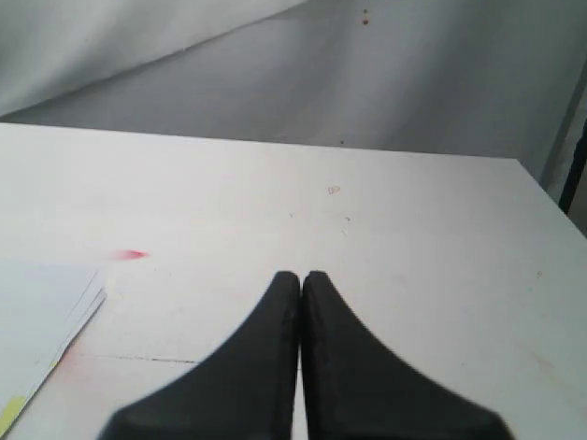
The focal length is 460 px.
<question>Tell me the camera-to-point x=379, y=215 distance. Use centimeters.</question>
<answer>About 54 cm from the camera.</answer>
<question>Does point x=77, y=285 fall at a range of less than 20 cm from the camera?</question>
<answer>no</answer>
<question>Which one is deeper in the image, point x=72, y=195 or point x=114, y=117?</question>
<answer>Point x=114, y=117, I'd say.</answer>
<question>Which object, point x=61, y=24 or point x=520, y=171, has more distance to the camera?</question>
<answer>Point x=61, y=24 is farther.</answer>
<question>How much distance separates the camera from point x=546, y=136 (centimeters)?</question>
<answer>Its depth is about 102 cm.</answer>
